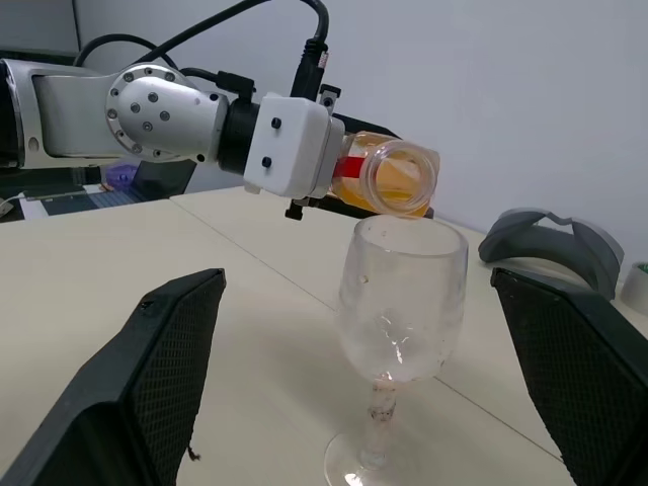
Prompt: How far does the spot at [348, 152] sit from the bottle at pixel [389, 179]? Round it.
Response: 1 inch

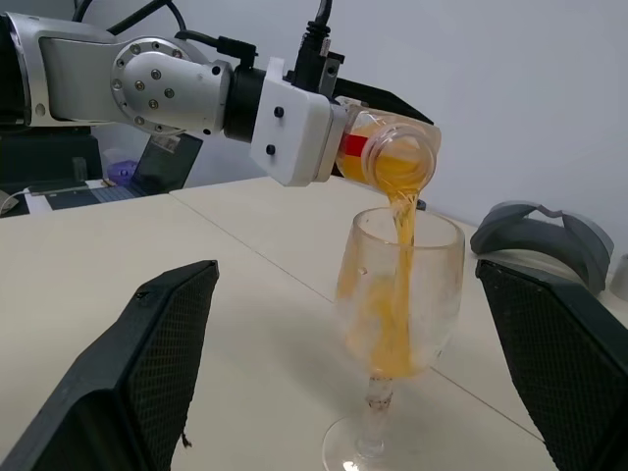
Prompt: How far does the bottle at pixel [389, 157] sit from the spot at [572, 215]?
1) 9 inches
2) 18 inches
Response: 2)

